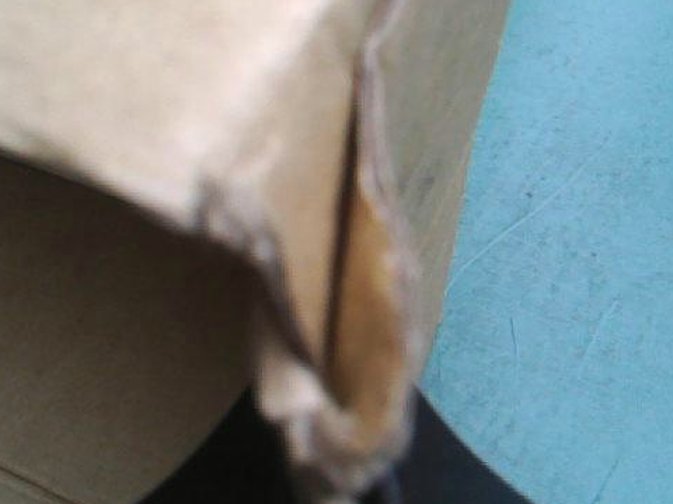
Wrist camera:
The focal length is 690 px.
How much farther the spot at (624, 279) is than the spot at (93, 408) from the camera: 1.3 inches.
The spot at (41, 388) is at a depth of 8.5 inches.
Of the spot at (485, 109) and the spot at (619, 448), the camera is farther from the spot at (485, 109).
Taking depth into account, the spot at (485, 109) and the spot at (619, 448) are 5.3 inches apart.
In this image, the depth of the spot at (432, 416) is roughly 3.6 inches.
